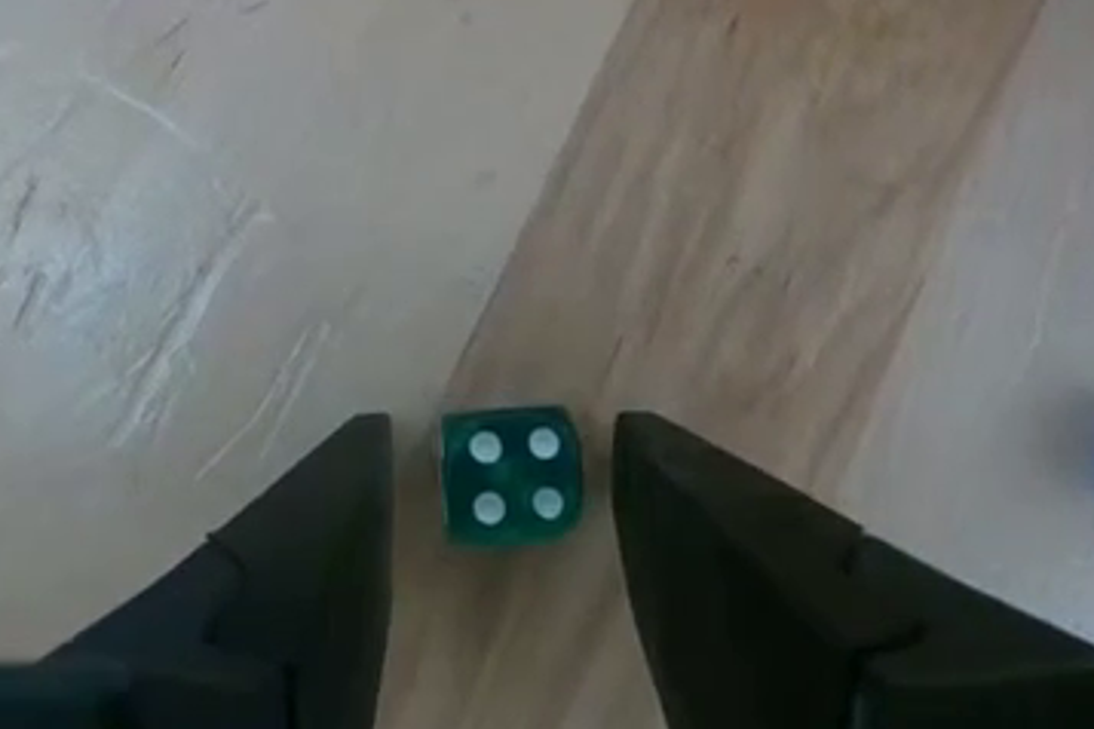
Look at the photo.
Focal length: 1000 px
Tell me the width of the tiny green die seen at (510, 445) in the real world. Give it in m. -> 0.014 metres or so.
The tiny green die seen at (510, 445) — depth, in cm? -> It's about 9.9 centimetres away.
